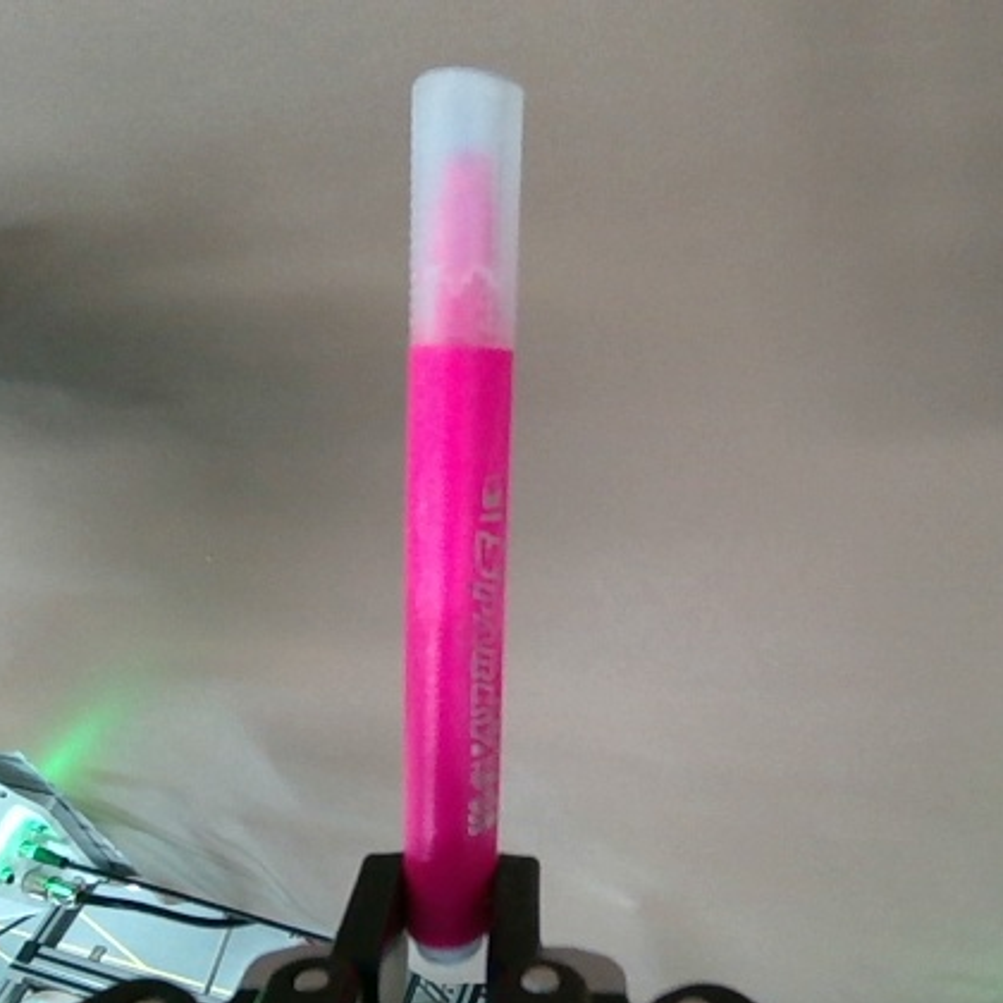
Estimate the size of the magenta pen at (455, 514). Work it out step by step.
True span: about 12.7 cm
Edge pixels: (442, 961), (468, 70)
Apparent span = sqrt((468 - 442)^2 + (961 - 70)^2) = 891 px
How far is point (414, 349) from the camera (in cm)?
12.7
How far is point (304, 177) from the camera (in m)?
0.332
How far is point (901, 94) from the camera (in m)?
0.253
